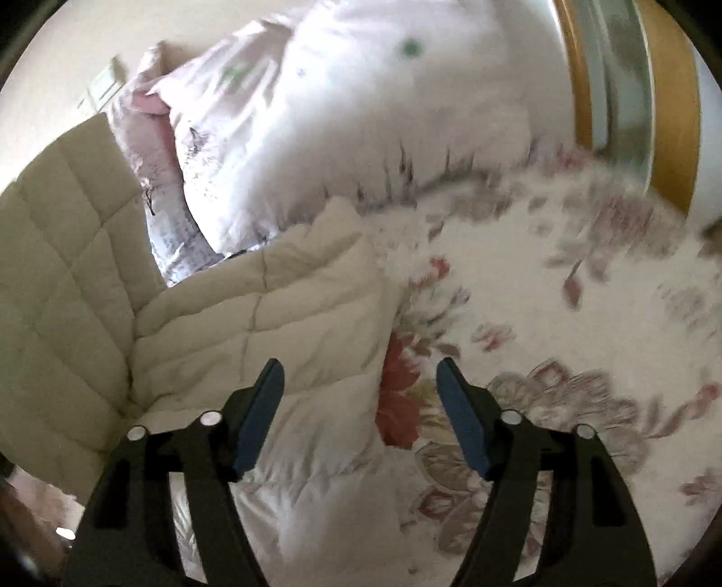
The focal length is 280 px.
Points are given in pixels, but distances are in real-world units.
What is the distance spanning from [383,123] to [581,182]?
0.28 meters

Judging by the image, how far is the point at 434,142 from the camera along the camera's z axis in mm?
281

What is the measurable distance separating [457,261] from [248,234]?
27.3cm

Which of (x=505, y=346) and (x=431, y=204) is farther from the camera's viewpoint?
(x=431, y=204)

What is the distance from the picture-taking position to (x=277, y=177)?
0.31 meters

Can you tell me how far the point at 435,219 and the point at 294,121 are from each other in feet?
0.67

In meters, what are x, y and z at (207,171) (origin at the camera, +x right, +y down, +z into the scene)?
(-0.211, -0.173, 0.315)

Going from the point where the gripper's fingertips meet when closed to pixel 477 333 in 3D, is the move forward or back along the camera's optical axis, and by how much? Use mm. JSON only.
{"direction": "forward", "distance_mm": 66}

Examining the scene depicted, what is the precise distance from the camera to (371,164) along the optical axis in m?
0.30

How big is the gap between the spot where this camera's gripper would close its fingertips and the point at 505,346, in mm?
116

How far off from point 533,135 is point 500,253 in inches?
9.56

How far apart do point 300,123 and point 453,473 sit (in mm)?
352

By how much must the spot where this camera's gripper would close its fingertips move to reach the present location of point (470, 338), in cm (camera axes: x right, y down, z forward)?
(8.2, -0.5, 6.5)

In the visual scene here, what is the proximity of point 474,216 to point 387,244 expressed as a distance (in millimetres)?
106

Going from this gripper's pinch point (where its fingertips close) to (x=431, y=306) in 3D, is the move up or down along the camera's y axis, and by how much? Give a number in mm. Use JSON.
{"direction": "up", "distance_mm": 28}

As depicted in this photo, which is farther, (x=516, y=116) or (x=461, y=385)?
(x=516, y=116)

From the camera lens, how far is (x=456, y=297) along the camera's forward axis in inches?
8.79

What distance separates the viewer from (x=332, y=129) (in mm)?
272

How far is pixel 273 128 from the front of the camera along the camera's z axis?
0.28 m

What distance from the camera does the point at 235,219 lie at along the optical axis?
1.118 ft

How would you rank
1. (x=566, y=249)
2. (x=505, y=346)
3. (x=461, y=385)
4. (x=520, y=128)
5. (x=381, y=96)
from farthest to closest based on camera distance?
(x=520, y=128) > (x=381, y=96) > (x=566, y=249) > (x=505, y=346) > (x=461, y=385)

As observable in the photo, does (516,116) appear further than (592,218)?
Yes

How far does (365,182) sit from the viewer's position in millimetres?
314

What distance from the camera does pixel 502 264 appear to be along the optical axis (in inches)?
9.02

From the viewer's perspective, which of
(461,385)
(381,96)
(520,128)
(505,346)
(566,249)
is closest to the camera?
(461,385)

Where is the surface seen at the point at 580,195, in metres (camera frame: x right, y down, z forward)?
(0.280, -0.127, 0.252)

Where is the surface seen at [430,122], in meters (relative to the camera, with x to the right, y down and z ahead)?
(0.080, -0.197, 0.263)
